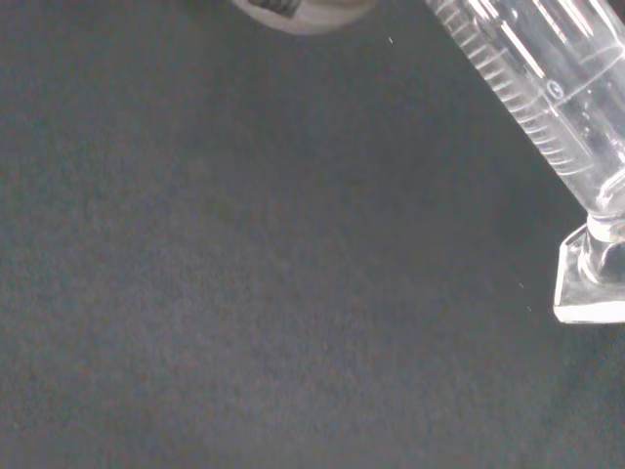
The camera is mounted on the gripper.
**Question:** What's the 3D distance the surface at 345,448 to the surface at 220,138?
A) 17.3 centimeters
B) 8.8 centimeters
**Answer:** A

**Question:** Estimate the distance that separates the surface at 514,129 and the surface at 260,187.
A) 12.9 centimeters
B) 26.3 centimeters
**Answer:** A

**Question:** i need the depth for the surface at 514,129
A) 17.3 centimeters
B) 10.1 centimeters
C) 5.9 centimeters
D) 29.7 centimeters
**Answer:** D

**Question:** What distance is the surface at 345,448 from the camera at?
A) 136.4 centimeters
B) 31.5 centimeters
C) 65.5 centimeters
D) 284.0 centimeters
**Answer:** B

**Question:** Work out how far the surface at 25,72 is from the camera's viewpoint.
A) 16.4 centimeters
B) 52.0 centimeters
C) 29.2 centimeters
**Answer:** C

